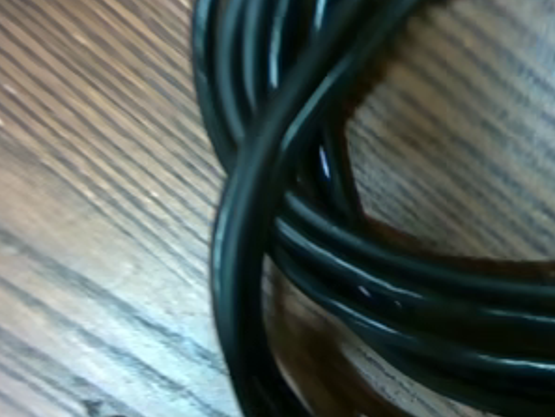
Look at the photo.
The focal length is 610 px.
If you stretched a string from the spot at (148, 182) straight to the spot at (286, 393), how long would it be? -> approximately 4.9 centimeters
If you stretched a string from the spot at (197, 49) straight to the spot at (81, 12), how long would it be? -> approximately 2.5 centimeters
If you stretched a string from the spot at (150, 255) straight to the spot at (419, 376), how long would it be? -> approximately 5.8 centimeters
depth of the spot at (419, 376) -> approximately 10.6 centimeters
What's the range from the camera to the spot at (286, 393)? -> approximately 11.5 centimeters
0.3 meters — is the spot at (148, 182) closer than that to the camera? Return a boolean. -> true
